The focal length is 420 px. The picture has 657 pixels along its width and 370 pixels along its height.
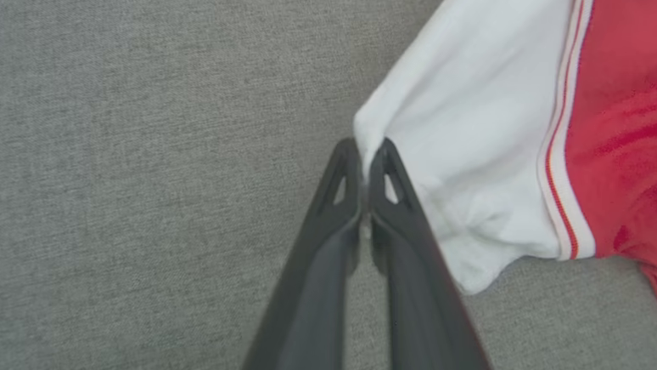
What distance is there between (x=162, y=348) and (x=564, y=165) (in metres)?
0.180

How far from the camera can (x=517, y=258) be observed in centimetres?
18.3

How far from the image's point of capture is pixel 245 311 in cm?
17.0

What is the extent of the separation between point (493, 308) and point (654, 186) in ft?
0.321

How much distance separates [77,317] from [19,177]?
6.0 cm

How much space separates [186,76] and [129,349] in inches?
4.29

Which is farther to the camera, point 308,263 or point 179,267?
point 179,267

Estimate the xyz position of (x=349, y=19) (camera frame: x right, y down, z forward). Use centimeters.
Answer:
(1.0, -8.1, 19.3)

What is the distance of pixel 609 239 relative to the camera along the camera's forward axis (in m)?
0.183

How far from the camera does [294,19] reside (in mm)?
190

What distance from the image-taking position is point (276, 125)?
181 mm

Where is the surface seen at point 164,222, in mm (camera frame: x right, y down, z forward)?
(-65, 14, 171)

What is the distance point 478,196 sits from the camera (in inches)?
6.55

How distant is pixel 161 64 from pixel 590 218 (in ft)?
0.663

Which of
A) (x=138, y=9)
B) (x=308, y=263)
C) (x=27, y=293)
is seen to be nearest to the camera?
(x=308, y=263)

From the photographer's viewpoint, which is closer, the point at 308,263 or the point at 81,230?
the point at 308,263

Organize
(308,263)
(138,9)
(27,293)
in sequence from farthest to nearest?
(138,9), (27,293), (308,263)

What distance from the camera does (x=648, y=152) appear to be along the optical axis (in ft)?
0.627

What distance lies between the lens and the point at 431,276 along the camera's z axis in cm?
7.0

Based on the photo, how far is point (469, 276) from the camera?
175mm

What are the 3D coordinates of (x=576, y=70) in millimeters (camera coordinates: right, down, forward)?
(104, -48, 163)

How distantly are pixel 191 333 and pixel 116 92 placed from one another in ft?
0.338
